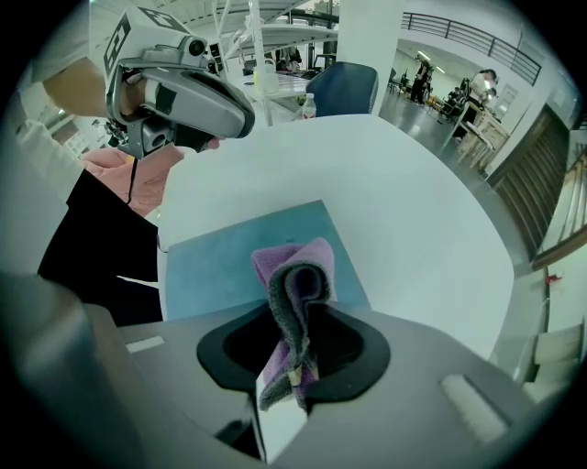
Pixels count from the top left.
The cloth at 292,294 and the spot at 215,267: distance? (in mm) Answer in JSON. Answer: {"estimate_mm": 104}
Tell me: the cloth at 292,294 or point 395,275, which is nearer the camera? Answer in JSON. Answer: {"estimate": "cloth at 292,294"}
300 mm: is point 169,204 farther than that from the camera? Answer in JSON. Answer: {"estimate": false}
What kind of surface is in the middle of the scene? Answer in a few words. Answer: A white tabletop
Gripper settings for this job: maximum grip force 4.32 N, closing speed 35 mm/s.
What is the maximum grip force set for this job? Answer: The maximum grip force is set to 4.32 N.
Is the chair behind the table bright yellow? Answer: No, the chair behind the table is dark blue.
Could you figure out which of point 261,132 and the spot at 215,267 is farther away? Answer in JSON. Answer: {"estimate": "point 261,132"}
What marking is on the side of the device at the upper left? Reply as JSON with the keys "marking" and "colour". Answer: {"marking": "black square pattern", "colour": "black on white"}
